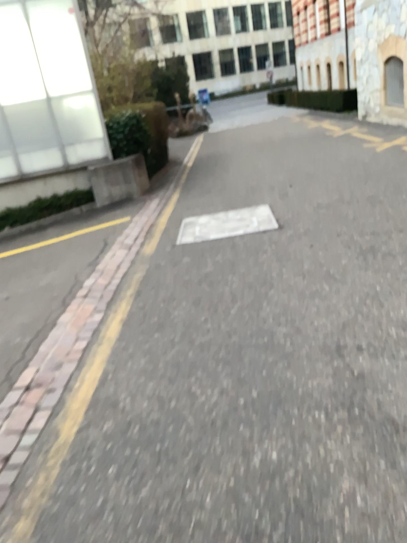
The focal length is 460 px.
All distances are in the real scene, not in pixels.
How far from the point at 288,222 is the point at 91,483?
11.4ft

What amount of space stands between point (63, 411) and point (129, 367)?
0.46 meters

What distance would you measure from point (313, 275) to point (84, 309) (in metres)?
1.80

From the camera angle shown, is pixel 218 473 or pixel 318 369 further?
pixel 318 369

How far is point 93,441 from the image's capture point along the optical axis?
7.02 ft

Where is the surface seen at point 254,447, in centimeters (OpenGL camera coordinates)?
(22, -76, -191)

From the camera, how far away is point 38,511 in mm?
1800

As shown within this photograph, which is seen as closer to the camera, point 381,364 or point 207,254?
point 381,364

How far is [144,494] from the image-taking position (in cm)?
178

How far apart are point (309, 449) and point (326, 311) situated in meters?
1.20

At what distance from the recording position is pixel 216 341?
2.81 meters

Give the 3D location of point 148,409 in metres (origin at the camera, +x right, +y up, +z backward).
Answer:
(-0.27, -0.72, -2.29)

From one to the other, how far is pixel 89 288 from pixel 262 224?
1.94 metres

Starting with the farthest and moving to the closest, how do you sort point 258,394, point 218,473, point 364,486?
1. point 258,394
2. point 218,473
3. point 364,486

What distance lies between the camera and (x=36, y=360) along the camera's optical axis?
2.96 m

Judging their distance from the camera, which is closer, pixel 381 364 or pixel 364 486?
pixel 364 486

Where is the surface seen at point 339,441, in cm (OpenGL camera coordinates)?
(55, -71, -185)

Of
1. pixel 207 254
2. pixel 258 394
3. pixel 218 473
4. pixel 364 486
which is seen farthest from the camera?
pixel 207 254

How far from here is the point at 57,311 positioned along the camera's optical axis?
3.67 metres

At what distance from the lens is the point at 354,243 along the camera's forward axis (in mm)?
3934

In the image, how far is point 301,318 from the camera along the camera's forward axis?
288 centimetres

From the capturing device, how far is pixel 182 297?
3.56 meters

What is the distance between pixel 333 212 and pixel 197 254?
5.17 ft
